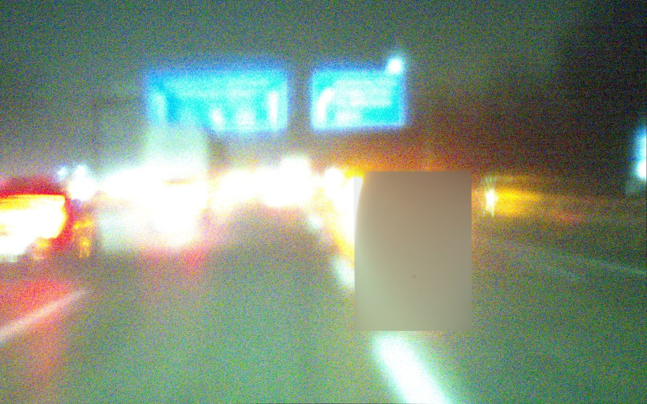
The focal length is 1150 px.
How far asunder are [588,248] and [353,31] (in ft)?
155

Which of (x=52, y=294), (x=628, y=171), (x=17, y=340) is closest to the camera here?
(x=17, y=340)

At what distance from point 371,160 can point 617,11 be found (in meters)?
46.6

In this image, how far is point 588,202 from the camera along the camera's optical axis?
104ft

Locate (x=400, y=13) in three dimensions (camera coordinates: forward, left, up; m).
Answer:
(76.81, -5.29, 12.16)

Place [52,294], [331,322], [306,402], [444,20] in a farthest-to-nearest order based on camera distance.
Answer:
[444,20]
[52,294]
[331,322]
[306,402]

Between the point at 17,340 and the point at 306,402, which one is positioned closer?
the point at 306,402

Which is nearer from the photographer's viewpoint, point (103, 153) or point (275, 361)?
point (275, 361)

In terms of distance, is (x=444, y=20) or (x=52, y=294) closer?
(x=52, y=294)

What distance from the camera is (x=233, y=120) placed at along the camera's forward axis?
7724 cm

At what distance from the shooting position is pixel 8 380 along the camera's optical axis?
29.1 ft

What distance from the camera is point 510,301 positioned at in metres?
14.8

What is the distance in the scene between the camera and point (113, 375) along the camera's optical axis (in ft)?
30.5

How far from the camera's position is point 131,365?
965 cm

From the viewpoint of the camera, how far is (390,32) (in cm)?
7700

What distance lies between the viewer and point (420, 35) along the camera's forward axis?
3030 inches

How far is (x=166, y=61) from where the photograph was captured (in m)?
76.9

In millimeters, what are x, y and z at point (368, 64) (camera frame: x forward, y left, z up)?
(77323, -3170, 8870)

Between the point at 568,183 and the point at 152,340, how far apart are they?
74.0 ft

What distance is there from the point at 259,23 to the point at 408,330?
66.2 metres

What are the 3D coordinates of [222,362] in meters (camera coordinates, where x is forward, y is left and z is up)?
(9.98, 0.86, -1.41)

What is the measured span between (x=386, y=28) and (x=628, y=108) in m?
46.5

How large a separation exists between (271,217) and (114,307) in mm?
63411
